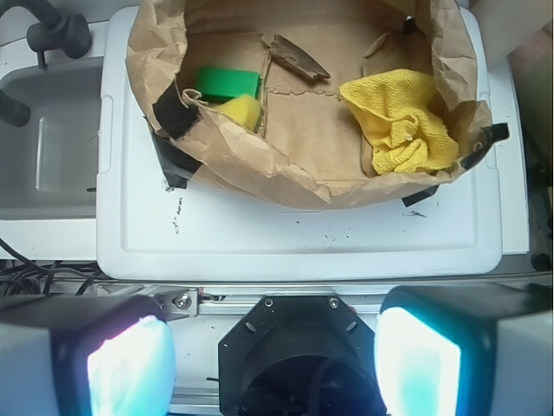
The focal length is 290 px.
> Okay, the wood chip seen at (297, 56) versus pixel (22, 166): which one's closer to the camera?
the wood chip seen at (297, 56)
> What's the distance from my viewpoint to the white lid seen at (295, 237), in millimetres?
283 mm
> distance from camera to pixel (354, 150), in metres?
0.288 m
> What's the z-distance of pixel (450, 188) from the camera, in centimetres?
28.1 cm
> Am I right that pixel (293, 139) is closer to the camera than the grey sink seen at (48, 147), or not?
yes
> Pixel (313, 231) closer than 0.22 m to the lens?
no
